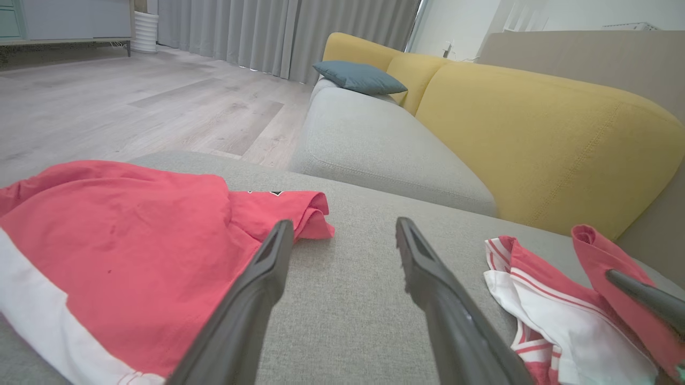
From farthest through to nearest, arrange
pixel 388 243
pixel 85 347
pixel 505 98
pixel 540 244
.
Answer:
1. pixel 505 98
2. pixel 540 244
3. pixel 388 243
4. pixel 85 347

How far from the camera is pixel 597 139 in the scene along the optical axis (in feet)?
1.812

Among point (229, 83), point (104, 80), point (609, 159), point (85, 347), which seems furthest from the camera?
point (229, 83)

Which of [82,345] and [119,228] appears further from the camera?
[119,228]

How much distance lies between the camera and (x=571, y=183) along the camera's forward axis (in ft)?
1.956

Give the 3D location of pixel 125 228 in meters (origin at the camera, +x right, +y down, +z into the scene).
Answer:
(-0.184, 0.021, 0.216)

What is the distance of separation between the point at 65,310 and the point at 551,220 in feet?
2.806

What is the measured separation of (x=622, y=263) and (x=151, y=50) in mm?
3652

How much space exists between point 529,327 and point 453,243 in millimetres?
141

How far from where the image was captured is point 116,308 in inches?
6.48

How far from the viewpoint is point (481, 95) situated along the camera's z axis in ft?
3.194

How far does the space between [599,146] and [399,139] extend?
465 millimetres

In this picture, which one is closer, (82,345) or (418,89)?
(82,345)

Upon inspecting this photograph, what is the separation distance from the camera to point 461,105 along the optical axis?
109.4cm

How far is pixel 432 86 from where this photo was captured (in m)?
1.447

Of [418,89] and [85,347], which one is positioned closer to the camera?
[85,347]

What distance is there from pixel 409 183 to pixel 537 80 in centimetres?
55.4

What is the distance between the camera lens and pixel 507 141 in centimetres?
78.1

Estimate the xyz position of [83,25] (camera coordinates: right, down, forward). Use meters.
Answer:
(-1.875, -1.295, 1.750)

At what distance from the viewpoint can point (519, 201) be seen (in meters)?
0.694

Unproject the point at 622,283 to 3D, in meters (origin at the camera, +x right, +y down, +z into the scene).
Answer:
(0.240, 0.069, 0.213)

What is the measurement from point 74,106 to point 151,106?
34.2 centimetres

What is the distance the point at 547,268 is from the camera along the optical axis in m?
0.287
